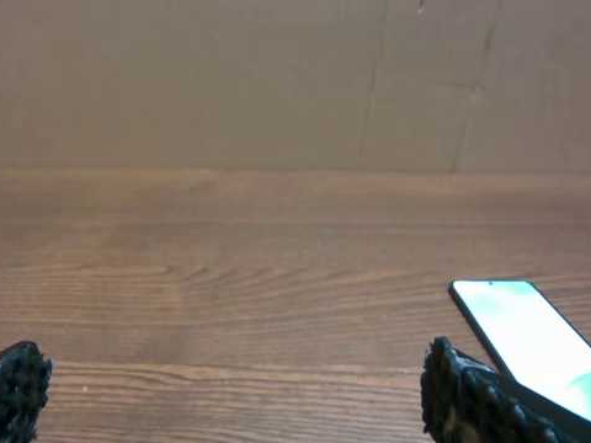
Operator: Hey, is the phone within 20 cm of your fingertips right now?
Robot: no
